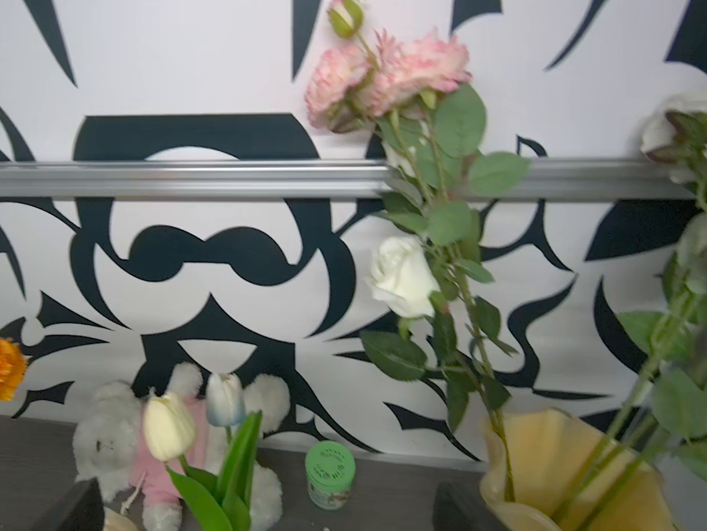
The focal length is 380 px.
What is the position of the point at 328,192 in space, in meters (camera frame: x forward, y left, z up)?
(0.403, 0.030, 0.070)

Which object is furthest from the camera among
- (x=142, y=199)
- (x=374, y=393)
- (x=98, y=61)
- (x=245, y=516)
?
(x=374, y=393)

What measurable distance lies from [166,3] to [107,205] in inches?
8.84

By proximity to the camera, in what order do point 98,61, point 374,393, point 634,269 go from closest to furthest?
point 98,61 → point 634,269 → point 374,393

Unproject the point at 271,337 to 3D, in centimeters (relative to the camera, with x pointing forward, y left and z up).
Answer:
(52.6, 12.0, -9.5)

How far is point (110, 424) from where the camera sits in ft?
1.536

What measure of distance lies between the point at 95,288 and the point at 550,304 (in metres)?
0.592

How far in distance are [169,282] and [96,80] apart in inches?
9.29

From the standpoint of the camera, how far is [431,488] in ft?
1.852

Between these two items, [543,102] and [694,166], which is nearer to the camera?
[694,166]

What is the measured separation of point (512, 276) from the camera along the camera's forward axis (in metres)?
0.487

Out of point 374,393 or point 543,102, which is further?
point 374,393

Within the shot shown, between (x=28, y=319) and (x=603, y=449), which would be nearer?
(x=603, y=449)

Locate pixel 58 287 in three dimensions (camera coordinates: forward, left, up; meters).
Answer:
(0.482, 0.423, -0.028)

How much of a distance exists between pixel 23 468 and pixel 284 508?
41.2 cm

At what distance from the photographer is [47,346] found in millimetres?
527

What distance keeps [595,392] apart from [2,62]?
0.796m

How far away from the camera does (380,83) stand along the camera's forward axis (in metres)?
0.300

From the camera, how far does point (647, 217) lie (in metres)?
0.459

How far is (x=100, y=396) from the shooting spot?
52.0 cm

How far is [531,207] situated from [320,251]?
0.232m

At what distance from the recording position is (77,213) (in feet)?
1.433

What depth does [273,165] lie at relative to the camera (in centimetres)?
39.7
